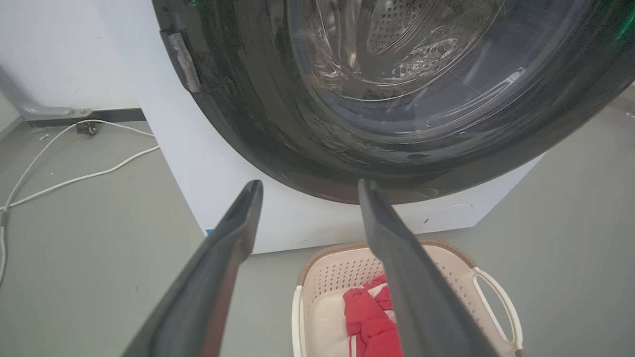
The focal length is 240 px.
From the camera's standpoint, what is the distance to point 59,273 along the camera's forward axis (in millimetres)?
514

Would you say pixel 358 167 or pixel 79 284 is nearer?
pixel 358 167

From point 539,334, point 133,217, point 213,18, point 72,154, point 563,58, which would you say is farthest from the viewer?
point 72,154

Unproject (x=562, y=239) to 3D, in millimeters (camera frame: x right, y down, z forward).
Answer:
(639, 161, 612)

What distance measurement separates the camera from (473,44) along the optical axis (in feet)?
0.984

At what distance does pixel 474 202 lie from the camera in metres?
0.521

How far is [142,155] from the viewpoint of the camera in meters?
0.787

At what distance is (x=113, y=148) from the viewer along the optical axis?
2.651 ft

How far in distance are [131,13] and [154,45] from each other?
0.027 m

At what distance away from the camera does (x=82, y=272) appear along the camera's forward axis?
20.41 inches

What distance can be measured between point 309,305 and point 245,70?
1.368ft

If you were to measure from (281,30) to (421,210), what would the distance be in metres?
0.434

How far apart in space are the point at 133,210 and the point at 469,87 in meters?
0.796

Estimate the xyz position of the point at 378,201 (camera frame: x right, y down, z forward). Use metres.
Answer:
(0.022, 0.008, 0.089)

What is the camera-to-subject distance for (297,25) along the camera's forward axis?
0.220 m

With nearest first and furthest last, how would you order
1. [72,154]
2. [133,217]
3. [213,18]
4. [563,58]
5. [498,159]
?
1. [213,18]
2. [563,58]
3. [498,159]
4. [133,217]
5. [72,154]

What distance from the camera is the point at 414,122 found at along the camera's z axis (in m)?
0.331

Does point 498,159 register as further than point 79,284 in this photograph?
No

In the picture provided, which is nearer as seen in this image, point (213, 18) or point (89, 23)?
point (213, 18)

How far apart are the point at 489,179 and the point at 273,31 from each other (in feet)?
1.175

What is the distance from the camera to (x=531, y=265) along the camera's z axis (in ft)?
1.853

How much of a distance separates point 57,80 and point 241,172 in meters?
0.926

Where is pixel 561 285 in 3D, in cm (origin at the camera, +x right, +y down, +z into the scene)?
(55.3, 24.3, 53.0)
